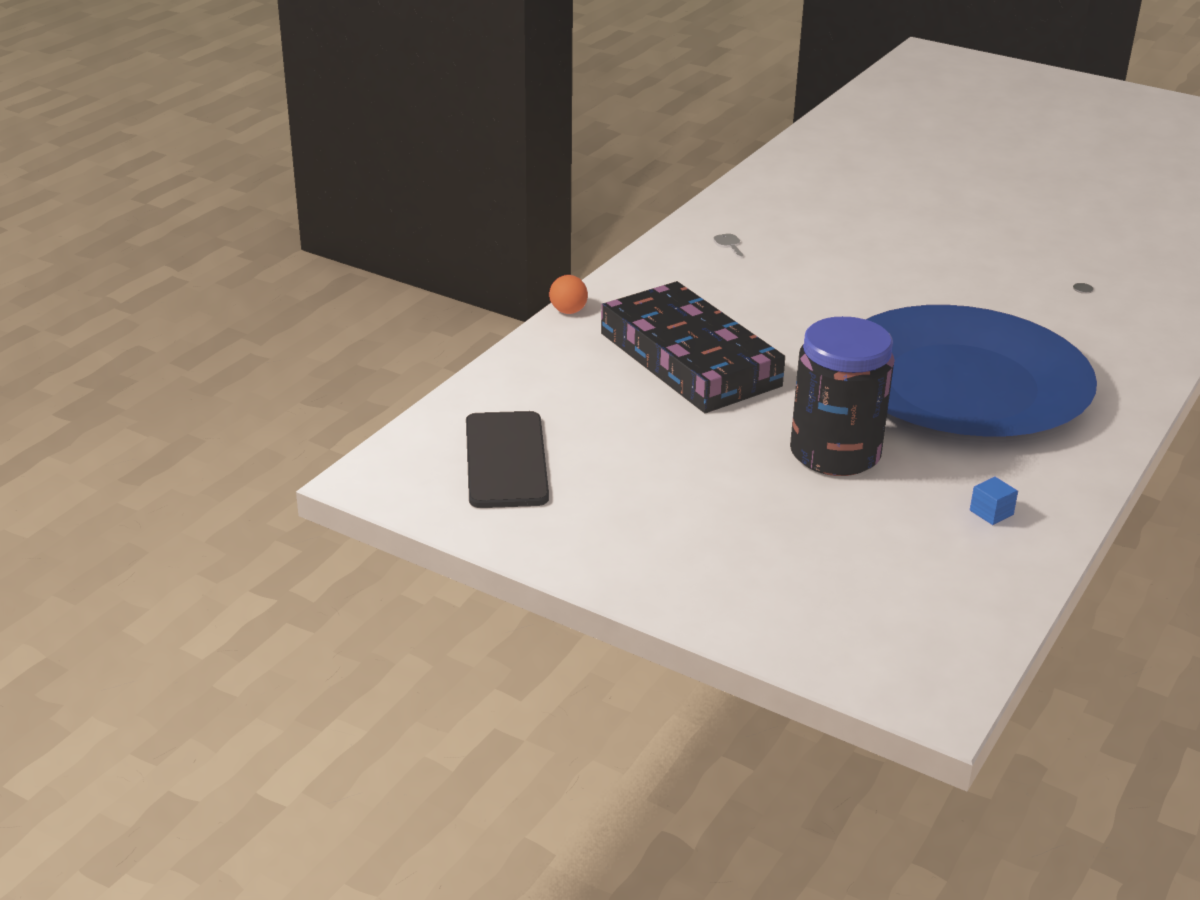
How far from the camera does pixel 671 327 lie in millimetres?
1595

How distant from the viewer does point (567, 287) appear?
1.66m

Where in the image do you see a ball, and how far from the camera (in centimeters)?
(568, 294), 166.1 centimeters

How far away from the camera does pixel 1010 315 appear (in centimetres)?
165.8

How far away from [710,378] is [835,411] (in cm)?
15.3

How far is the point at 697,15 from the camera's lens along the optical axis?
430.7cm

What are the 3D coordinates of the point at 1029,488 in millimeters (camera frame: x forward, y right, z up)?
(1438, 380, -34)

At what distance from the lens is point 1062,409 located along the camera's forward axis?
1.52 meters

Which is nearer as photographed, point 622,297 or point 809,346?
point 809,346

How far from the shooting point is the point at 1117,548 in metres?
2.38

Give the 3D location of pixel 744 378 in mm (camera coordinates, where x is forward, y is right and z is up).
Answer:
(1537, 137, 68)

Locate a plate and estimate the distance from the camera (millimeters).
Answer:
(983, 371), 1597 millimeters

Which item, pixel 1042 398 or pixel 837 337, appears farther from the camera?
pixel 1042 398

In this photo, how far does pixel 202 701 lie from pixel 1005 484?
1.14 meters

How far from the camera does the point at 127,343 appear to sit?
2830mm

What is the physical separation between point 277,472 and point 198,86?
165.5cm

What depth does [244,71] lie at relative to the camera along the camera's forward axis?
12.848ft

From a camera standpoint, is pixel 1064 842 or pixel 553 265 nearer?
pixel 1064 842

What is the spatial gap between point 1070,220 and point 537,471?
2.662 ft
